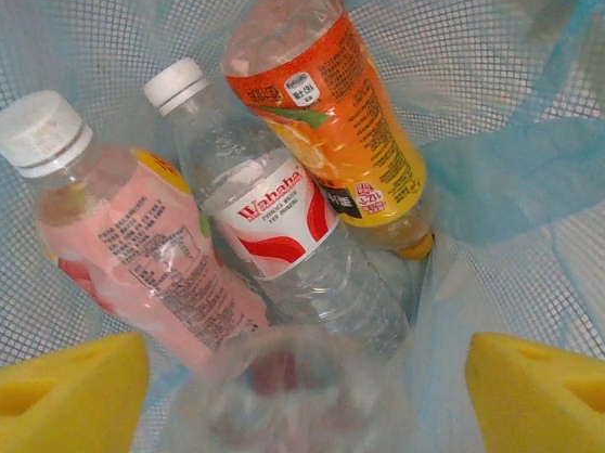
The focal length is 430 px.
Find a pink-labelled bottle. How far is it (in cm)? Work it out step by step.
Location: (120, 224)
Edge pixels: (59, 266), (185, 184)
Size in pixels = sqrt((185 - 59)^2 + (266 - 184)^2) = 150 px
True size: about 6.5 cm
Depth = focal length * true size / size in pixels = 430 * 6.5 / 150 = 18.6 cm
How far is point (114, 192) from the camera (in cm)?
17.0
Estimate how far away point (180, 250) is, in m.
0.195
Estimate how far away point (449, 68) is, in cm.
19.5
